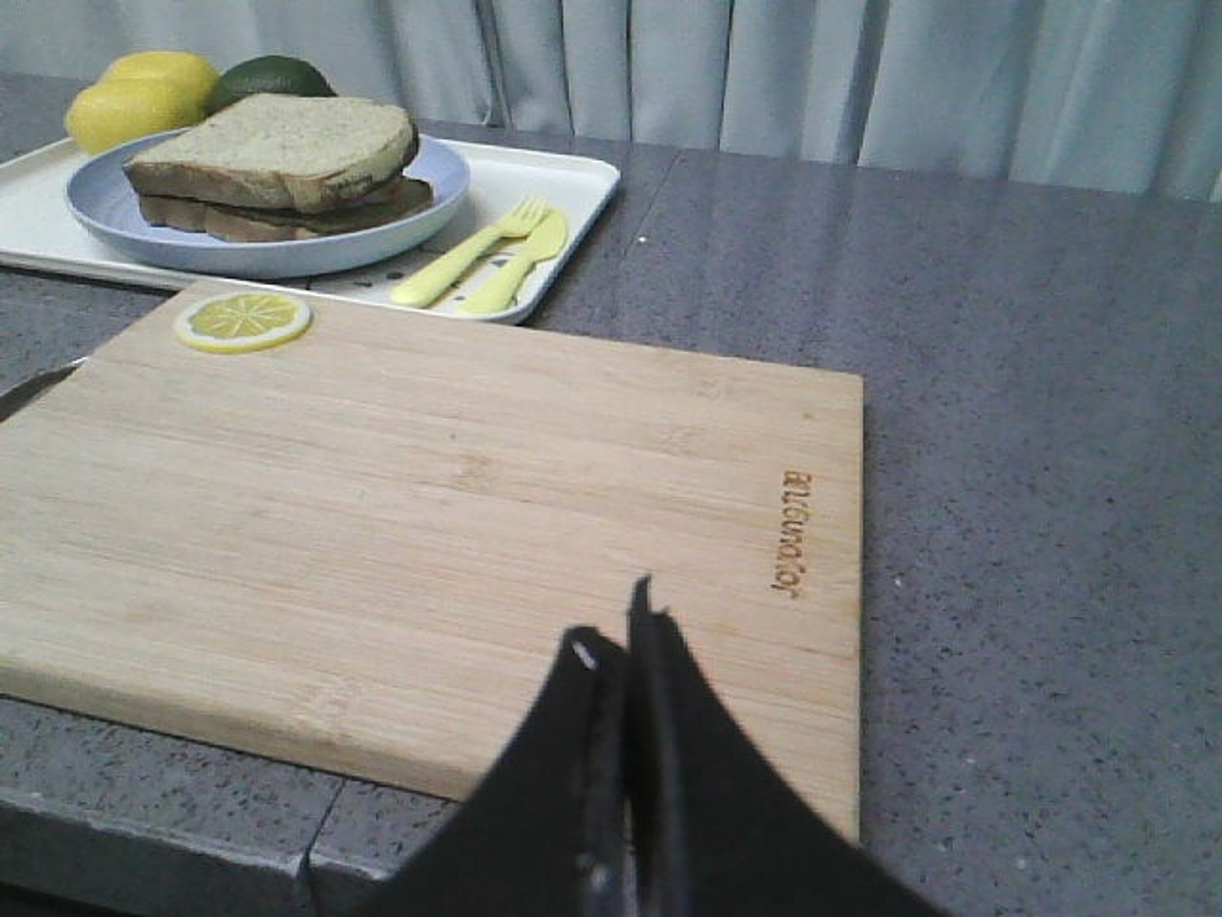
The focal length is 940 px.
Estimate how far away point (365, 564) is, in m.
0.306
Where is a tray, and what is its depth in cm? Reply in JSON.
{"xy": [41, 234], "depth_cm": 54.7}
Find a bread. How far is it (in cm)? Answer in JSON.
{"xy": [302, 153], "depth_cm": 51.0}
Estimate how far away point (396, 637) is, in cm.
28.0
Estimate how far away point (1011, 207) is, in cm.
67.1
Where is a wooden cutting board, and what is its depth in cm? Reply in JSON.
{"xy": [319, 553], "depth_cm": 30.9}
